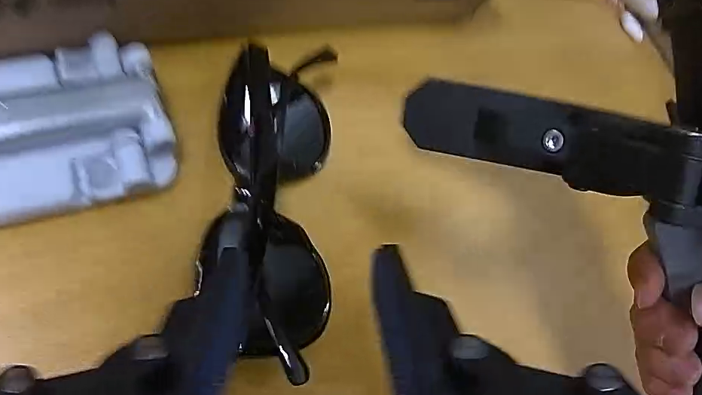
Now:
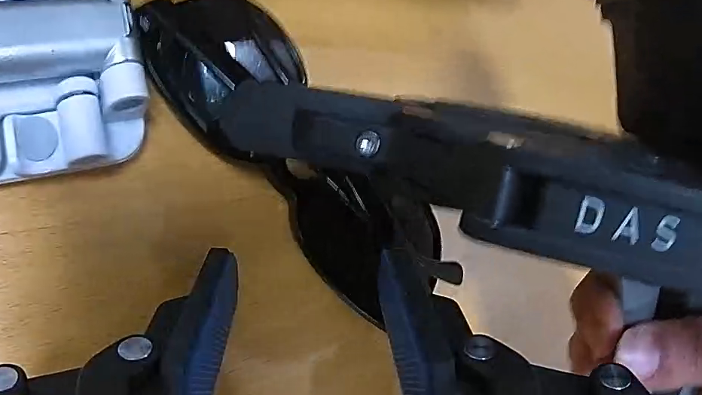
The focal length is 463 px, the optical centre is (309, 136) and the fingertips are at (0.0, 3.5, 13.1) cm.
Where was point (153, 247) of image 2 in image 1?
[192, 248]
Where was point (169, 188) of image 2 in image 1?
[201, 205]
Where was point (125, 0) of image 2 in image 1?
[151, 72]
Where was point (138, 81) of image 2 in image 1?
[168, 130]
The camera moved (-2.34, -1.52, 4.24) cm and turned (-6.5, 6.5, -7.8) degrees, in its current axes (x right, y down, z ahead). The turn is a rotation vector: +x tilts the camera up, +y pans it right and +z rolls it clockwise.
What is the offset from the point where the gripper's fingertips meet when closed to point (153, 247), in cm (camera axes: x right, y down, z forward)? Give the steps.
In image 1: (192, 248)
Lens distortion: small
Corrected for the turn = (192, 248) rotated by (6.5, -6.5, 7.8) degrees = (126, 176)
Shift in y = 176 − 247 = -71 px
Pixels from centre = 176 − 136 = 40 px
Depth = (focal length × move down − pixels from centre × move ahead) ÷ shift = (463 × (-1.52) − 40 × 4.24) ÷ (-71) = (-703.76 − 169.6) ÷ (-71) = -873.36 ÷ (-71) = 12.3 cm
Right of the camera ≈ -4.4 cm
Down from the camera ≈ 3.1 cm
Offset = (right, down, depth) − fingertips = (-4.4, 3.1, 12.3) − (0.0, 3.5, 13.1) = (-4.4, -0.4, -0.8) cm
If I closed now, would that point be between the fingertips? maybe
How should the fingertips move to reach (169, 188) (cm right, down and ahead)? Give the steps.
In image 1: (201, 205)
Lens distortion: small
Corrected for the turn = (201, 205) rotated by (6.5, -6.5, 7.8) degrees = (140, 134)
Shift in y = 134 − 188 = -54 px
Pixels from centre = 134 − 136 = -2 px
Depth = (focal length × move down − pixels from centre × move ahead) ÷ shift = (463 × (-1.52) − (-2) × 4.24) ÷ (-54) = (-703.76 − (-8.48)) ÷ (-54) = -695.28 ÷ (-54) = 12.9 cm
Right of the camera ≈ -4.1 cm
Down from the camera ≈ 1.5 cm
Offset = (right, down, depth) − fingertips = (-4.1, 1.5, 12.9) − (0.0, 3.5, 13.1) = (-4.1, -2.0, -0.2) cm
If I closed now, would that point be between the fingertips? no
